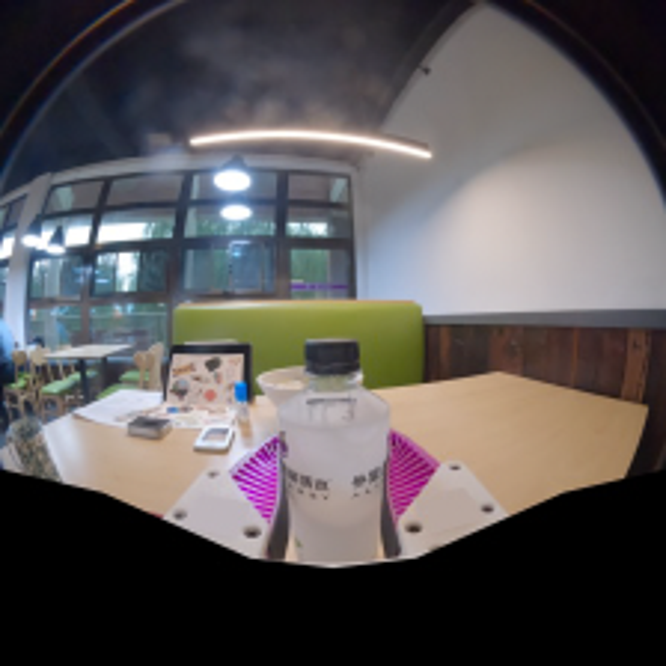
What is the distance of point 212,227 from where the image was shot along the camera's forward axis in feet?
9.081

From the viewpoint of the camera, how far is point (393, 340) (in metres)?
1.217

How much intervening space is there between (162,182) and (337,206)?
8.109 ft

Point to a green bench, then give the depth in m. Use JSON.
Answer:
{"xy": [298, 328], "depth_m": 1.170}

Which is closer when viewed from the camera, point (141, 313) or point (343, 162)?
point (141, 313)

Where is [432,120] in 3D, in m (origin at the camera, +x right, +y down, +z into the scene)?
(0.732, -1.578, 1.326)

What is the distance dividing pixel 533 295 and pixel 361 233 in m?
2.486

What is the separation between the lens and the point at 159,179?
7.762 feet

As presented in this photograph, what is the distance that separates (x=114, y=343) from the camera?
231.3 cm

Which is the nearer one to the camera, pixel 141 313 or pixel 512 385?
pixel 512 385

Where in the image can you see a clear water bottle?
(334,462)

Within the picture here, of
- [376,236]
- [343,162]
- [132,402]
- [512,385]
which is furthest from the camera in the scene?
[343,162]

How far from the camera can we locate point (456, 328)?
1041mm

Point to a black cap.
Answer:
(334,361)

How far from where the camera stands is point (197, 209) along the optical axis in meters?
2.672

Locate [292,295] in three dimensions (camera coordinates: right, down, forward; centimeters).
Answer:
(-50.6, -43.3, 310.5)

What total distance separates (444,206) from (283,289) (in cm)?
213.0

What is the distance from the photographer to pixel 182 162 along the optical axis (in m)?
2.408

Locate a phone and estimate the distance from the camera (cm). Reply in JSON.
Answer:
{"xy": [215, 438], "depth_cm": 38.4}

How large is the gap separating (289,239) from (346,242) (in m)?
0.737

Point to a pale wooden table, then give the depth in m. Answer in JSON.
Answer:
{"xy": [536, 423], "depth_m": 0.365}

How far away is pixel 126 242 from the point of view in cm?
229.9
